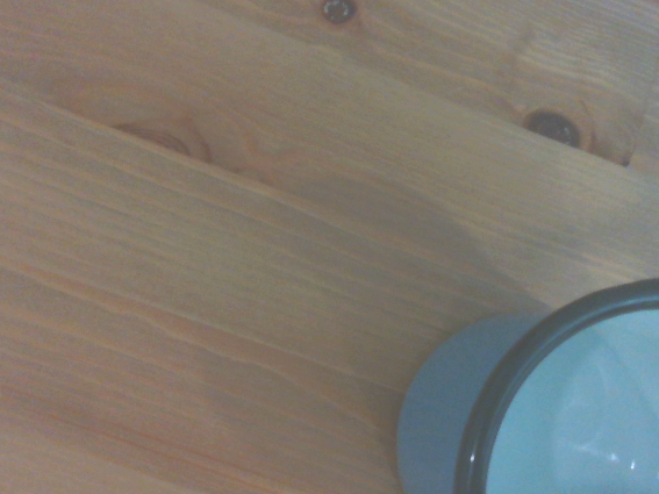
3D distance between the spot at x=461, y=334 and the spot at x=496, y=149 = 61mm.
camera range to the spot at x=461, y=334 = 214mm.
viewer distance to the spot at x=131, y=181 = 212mm.
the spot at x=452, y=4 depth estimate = 231mm.
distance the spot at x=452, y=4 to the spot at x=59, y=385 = 169mm.
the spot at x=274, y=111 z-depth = 220mm.
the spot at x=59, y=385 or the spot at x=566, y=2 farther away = The spot at x=566, y=2.
